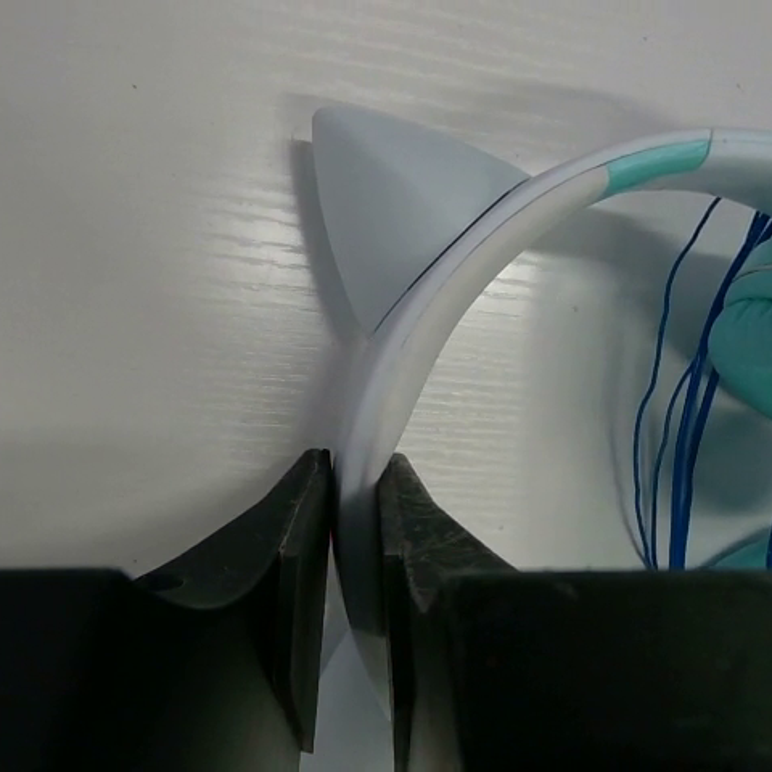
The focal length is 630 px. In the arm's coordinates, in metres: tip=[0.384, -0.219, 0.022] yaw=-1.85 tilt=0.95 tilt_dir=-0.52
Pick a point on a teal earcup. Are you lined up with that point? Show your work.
Teal earcup: at (758, 341)
Going straight down, the gripper lands at: (346, 460)
Offset right in the image ≈ 0.083 m
Offset up in the image ≈ 0.027 m
Image right, in the arm's axes = (cos(yaw), sin(yaw)) = (cos(-1.85), sin(-1.85)) = (-0.276, -0.961)
Image up, in the arm's axes = (-sin(yaw), cos(yaw)) = (0.961, -0.276)
Move = offset right × image right + offset up × image up = 0.083 × (-0.276, -0.961) + 0.027 × (0.961, -0.276) = (0.003, -0.087) m
Target = tip + move = (0.384, -0.219) + (0.003, -0.087) = (0.387, -0.306) m
Length of the move = √(0.003² + (-0.087)²) = 0.087 m
Lined up (within 0.02 m)? 0.087 ≥ 0.02, so no
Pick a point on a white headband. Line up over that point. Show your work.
White headband: at (407, 346)
Going straight down, the gripper lands at: (346, 460)
Offset right in the image ≈ 0.002 m
Offset up in the image ≈ 0.025 m
Image right, in the arm's axes = (cos(yaw), sin(yaw)) = (cos(-1.85), sin(-1.85)) = (-0.276, -0.961)
Image up, in the arm's axes = (-sin(yaw), cos(yaw)) = (0.961, -0.276)
Move = offset right × image right + offset up × image up = 0.002 × (-0.276, -0.961) + 0.025 × (0.961, -0.276) = (0.023, -0.009) m
Target = tip + move = (0.384, -0.219) + (0.023, -0.009) = (0.407, -0.228) m
Length of the move = √(0.023² + (-0.009)²) = 0.025 m
Lined up before moving (within 0.02 m)? 0.025 ≥ 0.02, so no
